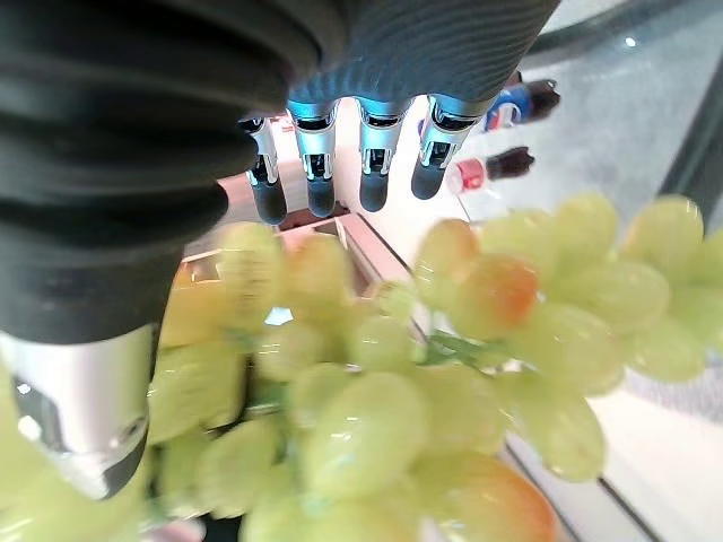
point [606, 326] observed depth (centimetres):
8.7
distance between point [146, 425] and point [251, 28] (centimetres):
7.2
larger camera distance point [251, 28] or point [590, 94]:
point [590, 94]
dist point [558, 430] to point [590, 94] (centimetres):
71.2
point [146, 425] depth from viewpoint (centimetres):
7.1
sensor-to-point [42, 514] distance (centimetres):
7.9
depth at point [558, 430] (centimetres):
8.8
point [624, 299] camera depth (centimetres):
8.5
